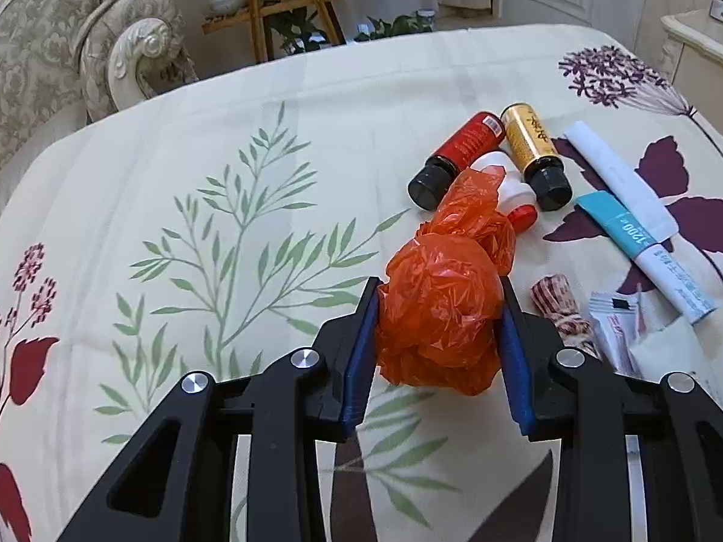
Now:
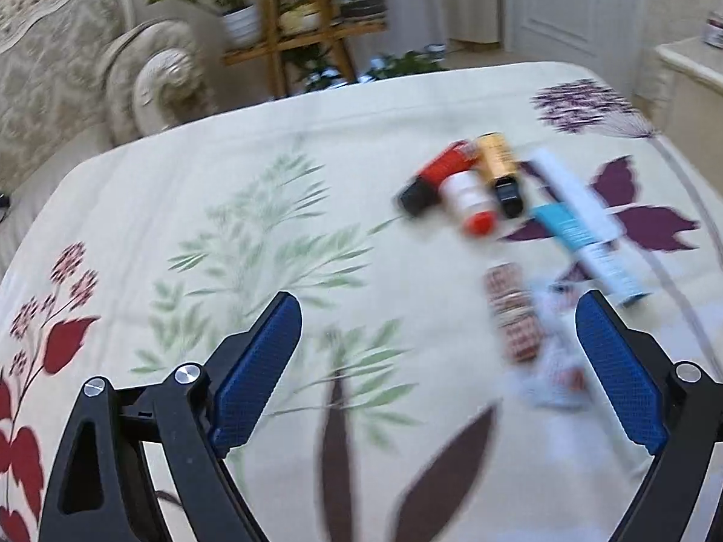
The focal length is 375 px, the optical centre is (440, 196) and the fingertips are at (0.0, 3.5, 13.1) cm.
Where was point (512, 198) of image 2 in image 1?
[562, 186]
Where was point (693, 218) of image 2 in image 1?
out of view
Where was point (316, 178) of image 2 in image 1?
[304, 157]
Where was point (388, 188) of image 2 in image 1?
[393, 171]
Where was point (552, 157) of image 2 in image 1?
[593, 134]
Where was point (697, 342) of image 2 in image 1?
out of view
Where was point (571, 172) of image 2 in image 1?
[617, 154]
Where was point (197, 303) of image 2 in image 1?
[163, 325]
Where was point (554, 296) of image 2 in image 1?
[619, 316]
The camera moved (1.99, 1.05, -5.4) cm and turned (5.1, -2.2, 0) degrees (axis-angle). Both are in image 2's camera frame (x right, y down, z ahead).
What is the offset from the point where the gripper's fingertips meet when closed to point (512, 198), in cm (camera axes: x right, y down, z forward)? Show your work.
Same point in image 1: (562, 186)
Lens distortion: small
With the camera's turn undone = (562, 186) rotated by (-5.1, 2.2, 0) degrees = (578, 220)
Shift in x = 578 - 512 = 66 px
Pixels from centre = 578 - 440 = 138 px
Depth = (focal length * move right - pixels from centre * move ahead) / shift = (375 * 1.99 - 138 * (-5.4)) / 66 = (746.25 - (-745.2)) / 66 = 1491.45 / 66 = 22.6 cm
Right of the camera = (x - centre x) * depth / focal length = (512 - 440) * 22.6 / 375 = 4.3 cm
Down from the camera = (y - centre y) * depth / focal length = (198 - 196) * 22.6 / 375 = 0.1 cm
Offset = (right, down, depth) - fingertips = (4.3, 0.1, 22.6) - (0.0, 3.5, 13.1) = (4.3, -3.4, 9.5) cm
Between the fingers? no
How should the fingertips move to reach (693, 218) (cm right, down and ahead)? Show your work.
Same point in image 1: out of view, so can't triangulate
Depth by eye: about 22.4 cm
Right of the camera: about 18.2 cm
Down from the camera: about 1.6 cm
Offset = (right, down, depth) - fingertips = (18.2, 1.6, 22.4) - (0.0, 3.5, 13.1) = (18.2, -1.9, 9.3) cm
Between the fingers? no
